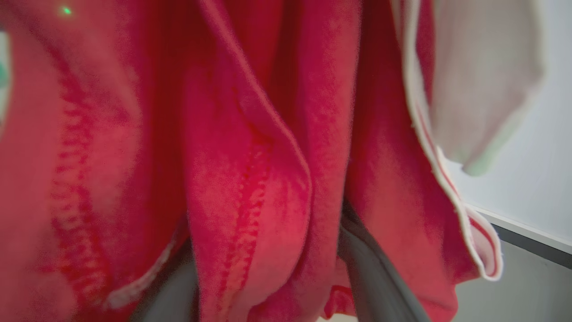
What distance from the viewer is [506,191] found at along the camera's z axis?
52.3cm

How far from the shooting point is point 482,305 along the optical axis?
424 millimetres

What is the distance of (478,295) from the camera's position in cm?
43.6

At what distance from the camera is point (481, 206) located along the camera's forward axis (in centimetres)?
57.6

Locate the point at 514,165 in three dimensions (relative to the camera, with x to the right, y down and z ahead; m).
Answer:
(0.538, -0.029, 0.489)

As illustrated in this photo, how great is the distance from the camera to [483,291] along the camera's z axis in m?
0.439

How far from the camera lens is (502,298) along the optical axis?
0.422 metres

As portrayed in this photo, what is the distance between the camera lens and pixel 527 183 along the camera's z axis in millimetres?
487

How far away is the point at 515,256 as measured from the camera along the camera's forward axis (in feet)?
1.590

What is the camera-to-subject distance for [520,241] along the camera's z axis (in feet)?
1.681
